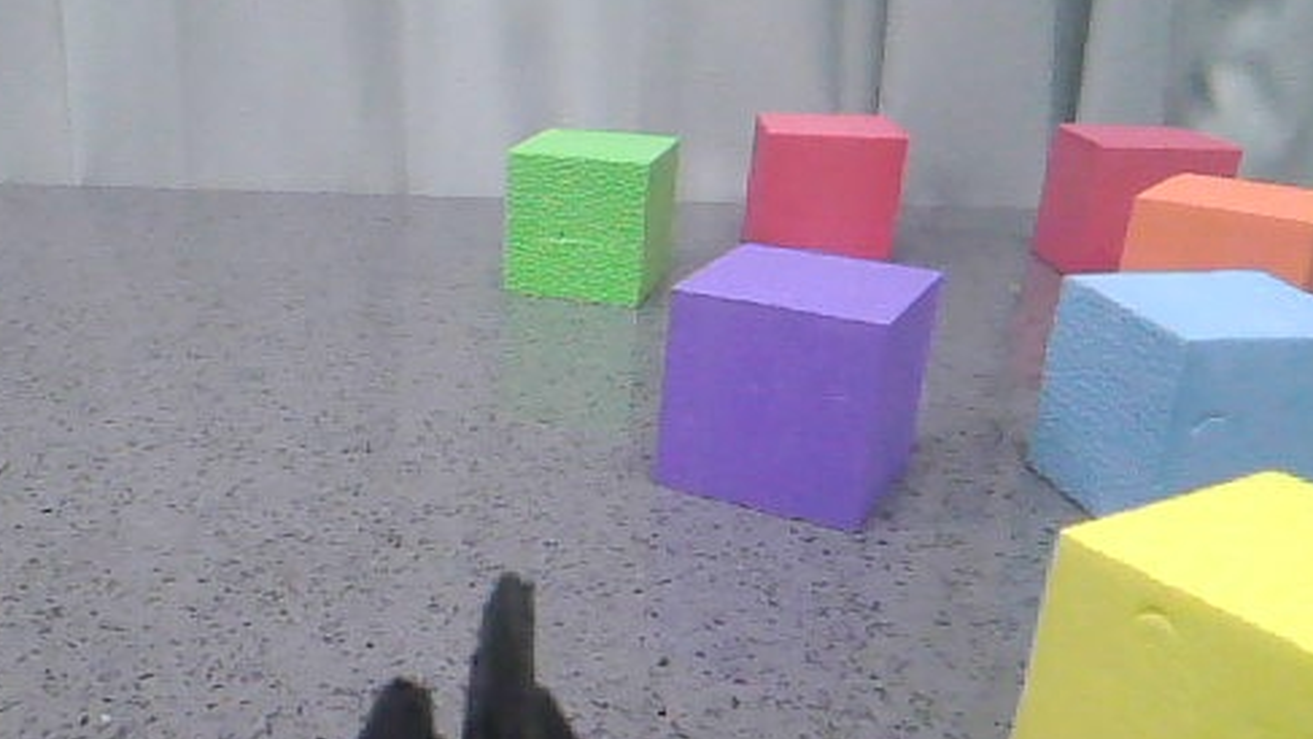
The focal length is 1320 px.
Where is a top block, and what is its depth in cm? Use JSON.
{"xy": [829, 168], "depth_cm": 60.1}
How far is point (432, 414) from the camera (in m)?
0.437
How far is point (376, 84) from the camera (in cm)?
72.9
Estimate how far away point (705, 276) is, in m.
0.374
